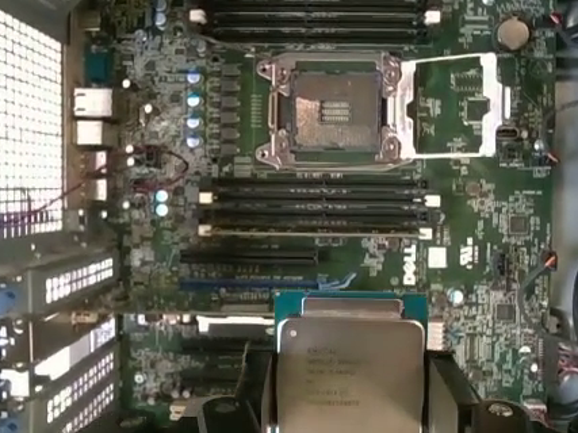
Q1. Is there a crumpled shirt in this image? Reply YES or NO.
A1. NO.

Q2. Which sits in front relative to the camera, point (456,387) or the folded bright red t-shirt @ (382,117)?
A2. I don't see any folded bright red t-shirt in this image.

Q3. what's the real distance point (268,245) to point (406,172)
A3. A straight line from point (268,245) to point (406,172) would be 10.3 cm long.

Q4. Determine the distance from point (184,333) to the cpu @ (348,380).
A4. The actual distance between point (184,333) and the cpu @ (348,380) is close to 22.7 cm.

